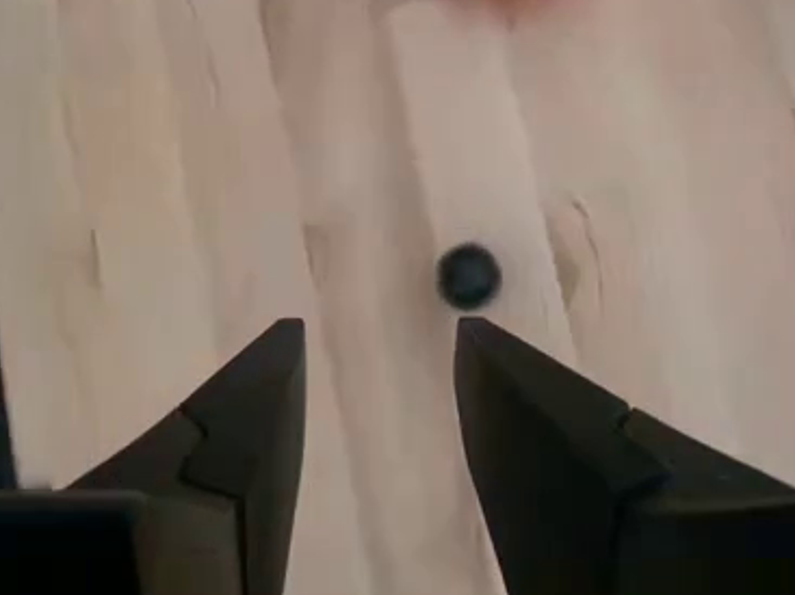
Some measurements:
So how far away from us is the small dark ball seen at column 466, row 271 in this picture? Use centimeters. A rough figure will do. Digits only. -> 25
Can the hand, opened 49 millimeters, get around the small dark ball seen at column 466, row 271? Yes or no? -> Yes
